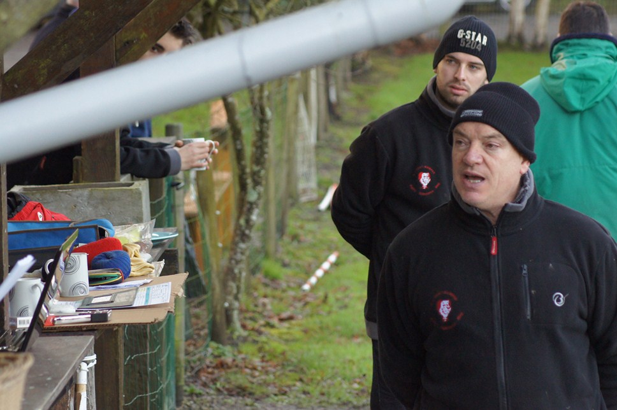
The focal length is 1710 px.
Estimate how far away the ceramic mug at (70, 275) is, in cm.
621.5
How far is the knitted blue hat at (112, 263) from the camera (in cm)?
664.5
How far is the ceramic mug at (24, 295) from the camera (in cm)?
560.2
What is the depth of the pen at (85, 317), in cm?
574.2
